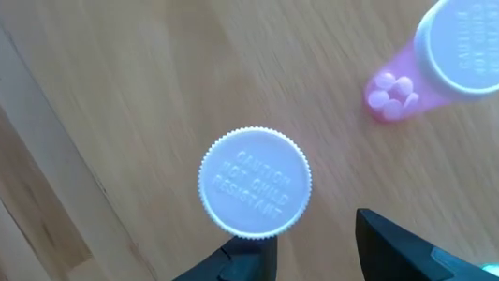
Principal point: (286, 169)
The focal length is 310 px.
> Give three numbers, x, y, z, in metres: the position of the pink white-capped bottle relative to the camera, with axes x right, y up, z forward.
(0.040, 0.026, 0.071)
